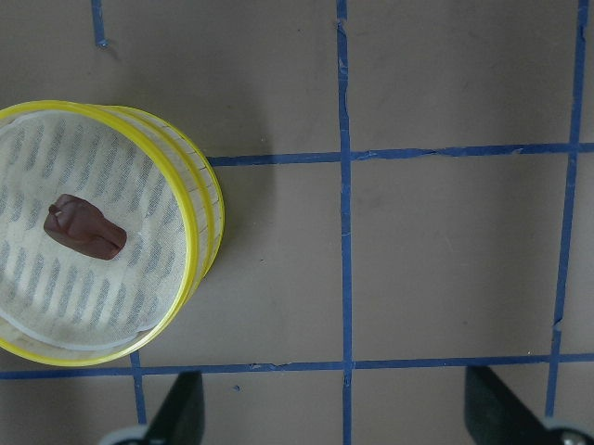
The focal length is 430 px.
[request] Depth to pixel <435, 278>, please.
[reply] 475 millimetres
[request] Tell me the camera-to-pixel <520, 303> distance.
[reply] 480 millimetres
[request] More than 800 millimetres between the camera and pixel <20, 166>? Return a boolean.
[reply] false
